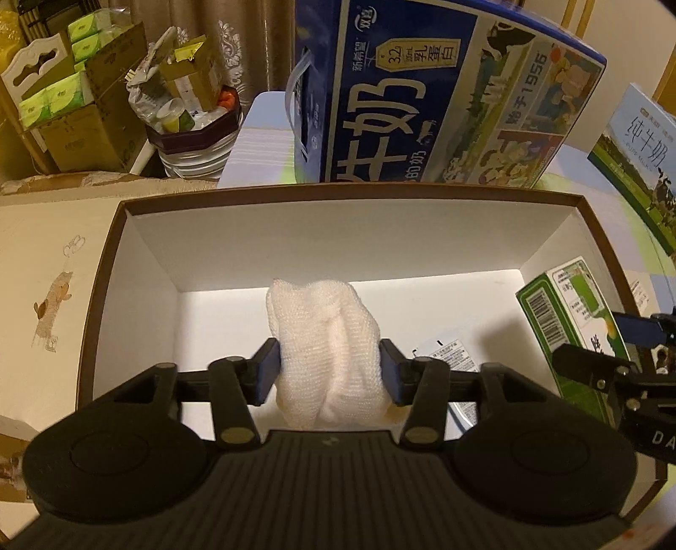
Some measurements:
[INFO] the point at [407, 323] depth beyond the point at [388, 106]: 0.070 m
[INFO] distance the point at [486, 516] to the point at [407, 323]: 0.226 m
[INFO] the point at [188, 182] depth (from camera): 0.730 m
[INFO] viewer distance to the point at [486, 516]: 0.035 m
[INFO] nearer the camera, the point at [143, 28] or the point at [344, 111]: the point at [344, 111]
